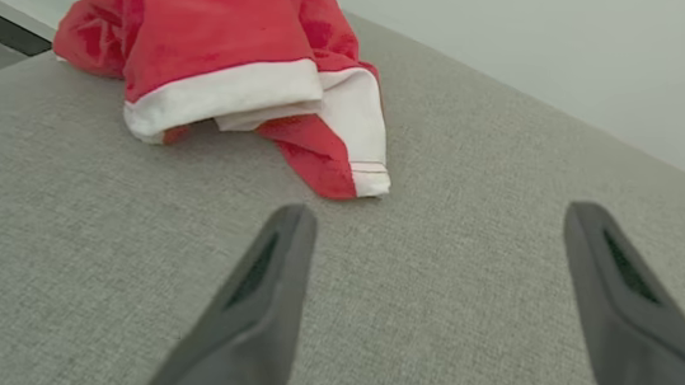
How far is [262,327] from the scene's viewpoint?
8.2 centimetres

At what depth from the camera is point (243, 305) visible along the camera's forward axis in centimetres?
8.6

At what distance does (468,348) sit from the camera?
0.773ft

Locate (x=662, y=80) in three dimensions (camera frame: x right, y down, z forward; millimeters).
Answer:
(333, -115, 616)

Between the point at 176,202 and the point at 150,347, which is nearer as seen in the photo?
the point at 150,347

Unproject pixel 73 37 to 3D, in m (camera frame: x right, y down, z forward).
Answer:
(-0.130, -0.076, 0.316)

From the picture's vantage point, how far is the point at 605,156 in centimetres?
40.5

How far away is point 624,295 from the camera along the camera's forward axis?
78 millimetres

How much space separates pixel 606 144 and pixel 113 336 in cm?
34.5

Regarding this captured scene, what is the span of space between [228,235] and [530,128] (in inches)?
8.99

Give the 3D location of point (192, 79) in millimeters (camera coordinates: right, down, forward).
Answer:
(-58, -44, 249)

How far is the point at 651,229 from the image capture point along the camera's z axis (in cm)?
33.6

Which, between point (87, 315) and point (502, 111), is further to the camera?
point (502, 111)

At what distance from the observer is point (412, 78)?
1.340ft

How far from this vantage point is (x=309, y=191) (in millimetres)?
282

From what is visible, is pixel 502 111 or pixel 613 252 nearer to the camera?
pixel 613 252

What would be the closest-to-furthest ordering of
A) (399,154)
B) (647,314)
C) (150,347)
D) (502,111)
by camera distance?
1. (647,314)
2. (150,347)
3. (399,154)
4. (502,111)

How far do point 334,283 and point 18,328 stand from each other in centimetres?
10.3

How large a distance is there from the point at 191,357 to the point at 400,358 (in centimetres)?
15.8

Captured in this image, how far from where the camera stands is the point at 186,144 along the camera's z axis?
0.953 ft

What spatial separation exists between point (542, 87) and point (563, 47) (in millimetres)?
50

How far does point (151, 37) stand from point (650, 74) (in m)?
0.54

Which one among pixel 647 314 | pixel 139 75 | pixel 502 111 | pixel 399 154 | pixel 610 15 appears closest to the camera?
pixel 647 314
